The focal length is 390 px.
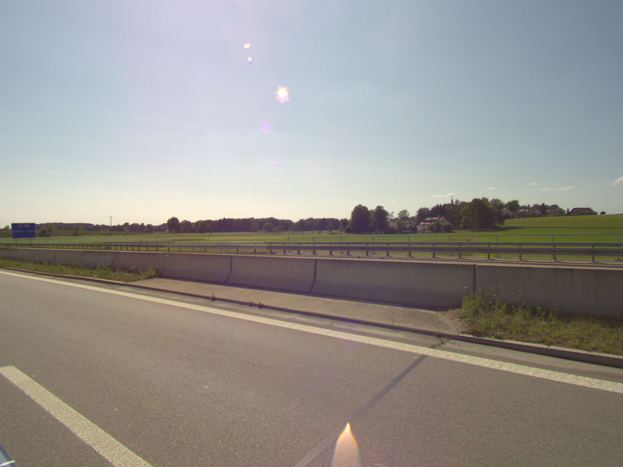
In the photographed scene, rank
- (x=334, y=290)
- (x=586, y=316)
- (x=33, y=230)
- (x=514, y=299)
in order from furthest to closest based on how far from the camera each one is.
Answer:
(x=33, y=230), (x=334, y=290), (x=514, y=299), (x=586, y=316)

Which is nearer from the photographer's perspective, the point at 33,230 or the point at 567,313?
the point at 567,313

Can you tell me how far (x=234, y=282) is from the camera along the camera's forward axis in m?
10.7

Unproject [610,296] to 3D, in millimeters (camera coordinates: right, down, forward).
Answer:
(4262, 868, 5907)

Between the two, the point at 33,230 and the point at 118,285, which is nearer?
the point at 118,285

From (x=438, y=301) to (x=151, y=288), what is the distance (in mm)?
7732

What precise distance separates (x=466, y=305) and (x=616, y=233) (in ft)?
47.6

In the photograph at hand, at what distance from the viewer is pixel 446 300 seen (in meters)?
7.19

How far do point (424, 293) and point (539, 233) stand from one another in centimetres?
1417

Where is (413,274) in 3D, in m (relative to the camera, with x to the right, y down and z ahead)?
(1.95, 0.76, 7.72)

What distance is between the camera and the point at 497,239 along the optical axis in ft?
65.8

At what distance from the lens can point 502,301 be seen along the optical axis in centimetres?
666

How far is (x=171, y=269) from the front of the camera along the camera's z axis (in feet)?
42.1

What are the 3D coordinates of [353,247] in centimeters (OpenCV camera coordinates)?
(249, 81, 2378)

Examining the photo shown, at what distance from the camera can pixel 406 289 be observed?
7.77 metres

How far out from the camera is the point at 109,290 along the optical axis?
11099 mm

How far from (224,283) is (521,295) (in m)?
7.27

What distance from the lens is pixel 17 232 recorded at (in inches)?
2685

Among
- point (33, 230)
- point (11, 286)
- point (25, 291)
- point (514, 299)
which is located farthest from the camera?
point (33, 230)

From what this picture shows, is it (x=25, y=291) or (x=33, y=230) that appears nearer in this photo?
(x=25, y=291)

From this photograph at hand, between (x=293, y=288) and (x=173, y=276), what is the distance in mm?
5113

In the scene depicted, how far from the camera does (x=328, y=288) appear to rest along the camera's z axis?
348 inches

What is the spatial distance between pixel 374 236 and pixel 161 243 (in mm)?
22676
